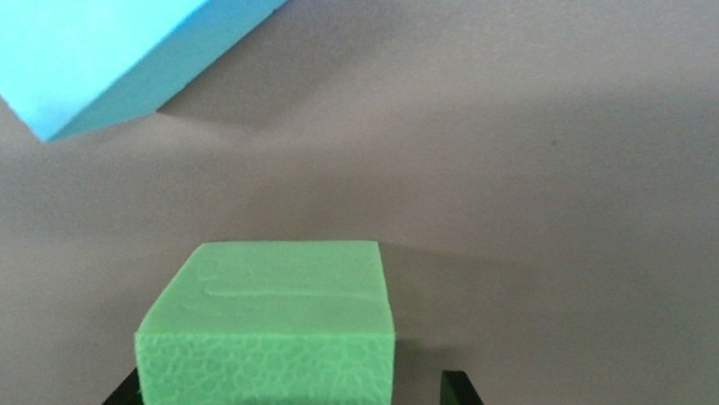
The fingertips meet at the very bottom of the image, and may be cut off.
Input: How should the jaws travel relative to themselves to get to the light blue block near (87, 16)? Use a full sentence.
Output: The TCP reaches the light blue block near (87, 16) after a tool-frame translation of 1.3 inches to the left, 4.1 inches up and 2.8 inches back.
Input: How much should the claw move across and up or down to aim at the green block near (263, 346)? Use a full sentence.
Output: Centering the claw on the green block near (263, 346) means moving it 0.2 inches to the left and 1.5 inches up.
